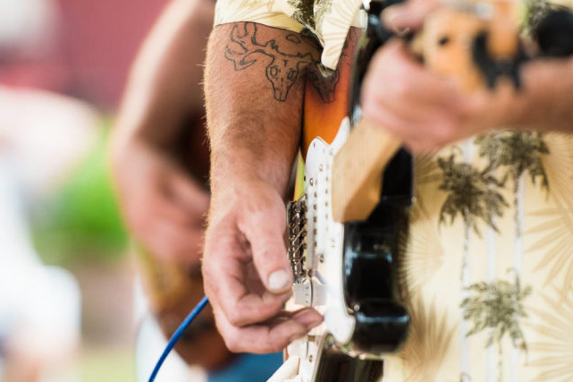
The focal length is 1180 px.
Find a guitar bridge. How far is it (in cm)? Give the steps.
Pixel: (297, 236)
Endpoints: (296, 200), (298, 280)
Size in pixels = sqrt((298 - 296)^2 + (280 - 200)^2) = 80 px
Physical size ≈ 7.1 cm
Distance from the camera = focal length * physical size / size in pixels = 1180 * 7.1 / 80 = 104.7 cm
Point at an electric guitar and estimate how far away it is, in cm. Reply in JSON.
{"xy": [378, 198], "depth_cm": 85.5}
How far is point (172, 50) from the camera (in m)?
1.578
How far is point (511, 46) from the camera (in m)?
0.668
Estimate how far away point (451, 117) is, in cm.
69.0
